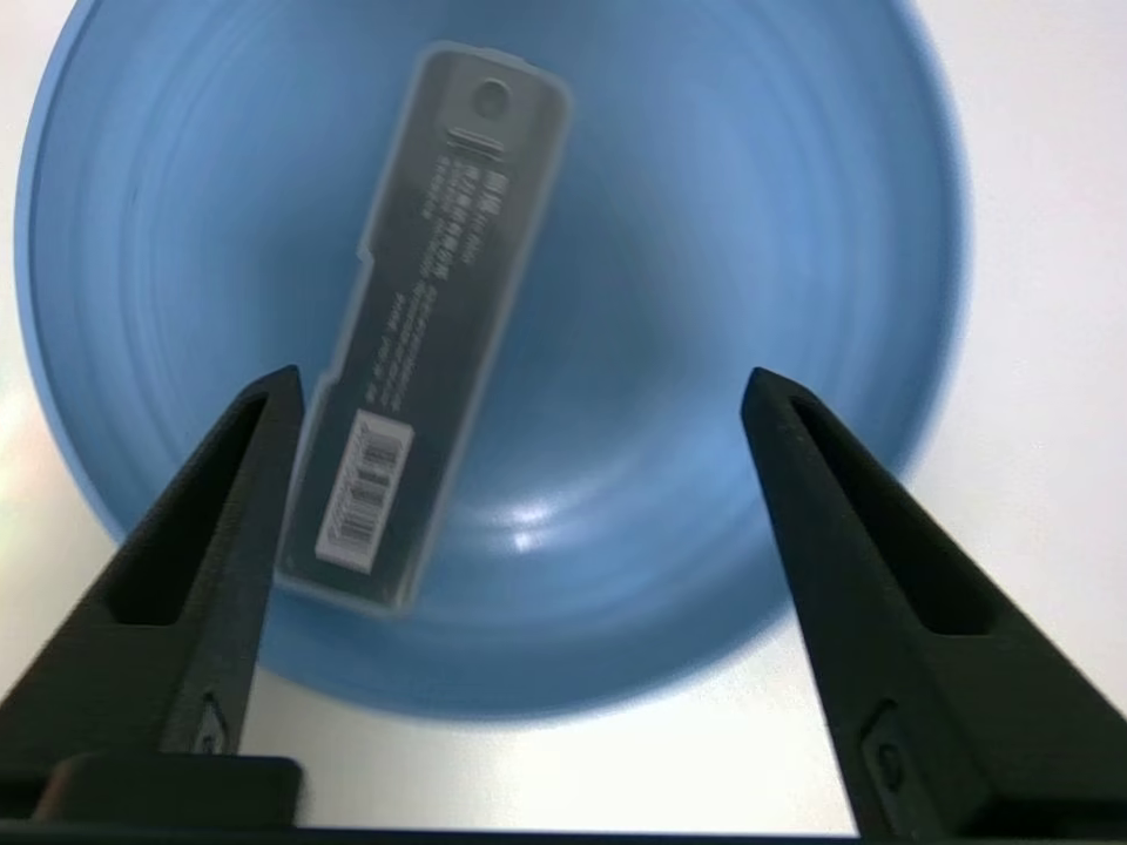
What's the end-to-end length of the grey bar located at x=431, y=324 in centimeters?
Answer:
12.7
What's the depth of the blue plate located at x=751, y=235 in this frame in centimeters?
Answer:
18.5
how wide the grey bar located at x=431, y=324 is in centimeters?
Answer:
3.4
Could you work out the distance between the grey bar located at x=431, y=324 and the blue plate located at x=751, y=235 in centimeters?
Answer:
8.2
